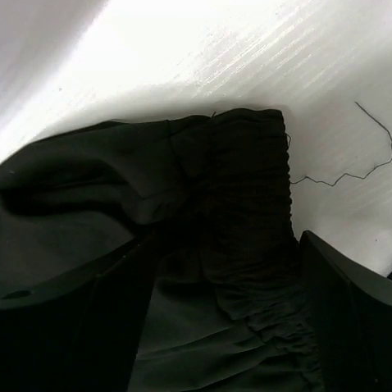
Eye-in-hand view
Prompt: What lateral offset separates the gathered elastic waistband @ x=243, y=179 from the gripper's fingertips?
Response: right: 6 mm

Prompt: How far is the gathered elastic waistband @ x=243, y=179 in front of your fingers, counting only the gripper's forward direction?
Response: 14 mm

